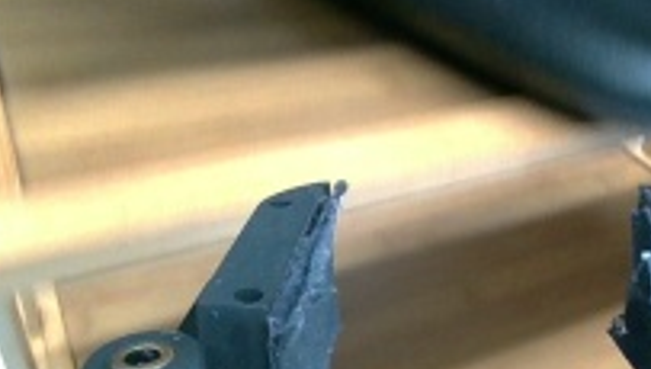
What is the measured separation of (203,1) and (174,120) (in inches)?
3.39

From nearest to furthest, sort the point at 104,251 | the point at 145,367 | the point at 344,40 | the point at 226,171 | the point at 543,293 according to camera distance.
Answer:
the point at 145,367 → the point at 104,251 → the point at 226,171 → the point at 344,40 → the point at 543,293

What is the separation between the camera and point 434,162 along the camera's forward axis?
170mm

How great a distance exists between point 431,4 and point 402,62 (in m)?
0.02

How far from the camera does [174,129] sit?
0.18 metres

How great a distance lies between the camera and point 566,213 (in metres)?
0.47

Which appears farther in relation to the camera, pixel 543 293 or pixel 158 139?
pixel 543 293

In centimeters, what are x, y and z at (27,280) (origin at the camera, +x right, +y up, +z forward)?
(-5.5, -1.8, 13.9)

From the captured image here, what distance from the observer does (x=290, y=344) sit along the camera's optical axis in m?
0.08

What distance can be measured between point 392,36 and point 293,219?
0.16 metres

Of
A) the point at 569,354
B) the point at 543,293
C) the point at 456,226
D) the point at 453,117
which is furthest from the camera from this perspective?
the point at 456,226

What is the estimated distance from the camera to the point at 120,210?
0.15 meters

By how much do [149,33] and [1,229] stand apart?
0.11m

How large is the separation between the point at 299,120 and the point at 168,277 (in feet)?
0.79

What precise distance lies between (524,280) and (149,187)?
302mm

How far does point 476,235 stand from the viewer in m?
0.44

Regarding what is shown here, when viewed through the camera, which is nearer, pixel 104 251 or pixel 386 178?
pixel 104 251

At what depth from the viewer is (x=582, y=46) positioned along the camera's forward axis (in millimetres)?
179

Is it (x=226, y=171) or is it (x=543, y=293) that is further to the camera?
(x=543, y=293)

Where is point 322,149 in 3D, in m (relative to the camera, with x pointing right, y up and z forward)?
(0.000, 0.009, 0.175)

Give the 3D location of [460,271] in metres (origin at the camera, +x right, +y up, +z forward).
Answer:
(0.082, -0.053, 0.414)

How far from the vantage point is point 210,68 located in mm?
213

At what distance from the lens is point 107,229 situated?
0.471 feet
